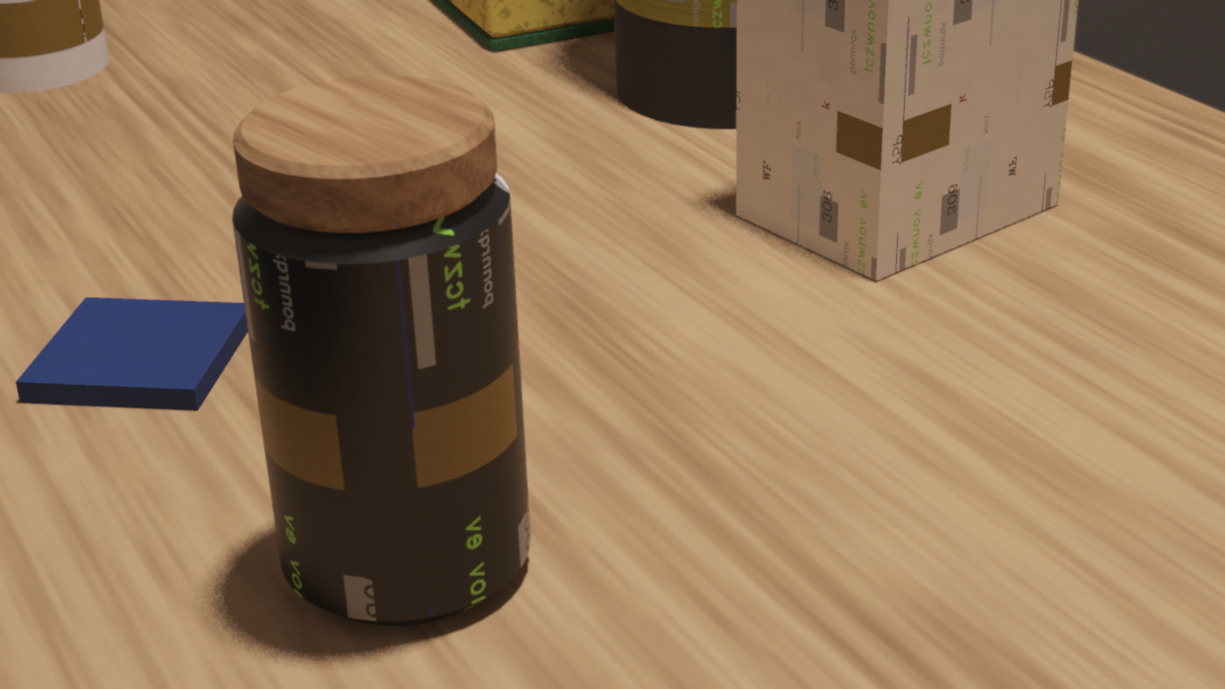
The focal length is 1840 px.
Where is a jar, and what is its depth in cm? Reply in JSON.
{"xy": [384, 344], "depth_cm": 38.8}
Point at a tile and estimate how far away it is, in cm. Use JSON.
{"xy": [136, 354], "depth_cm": 53.7}
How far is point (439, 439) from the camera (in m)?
0.40
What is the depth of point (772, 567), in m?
0.45
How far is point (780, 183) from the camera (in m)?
0.60
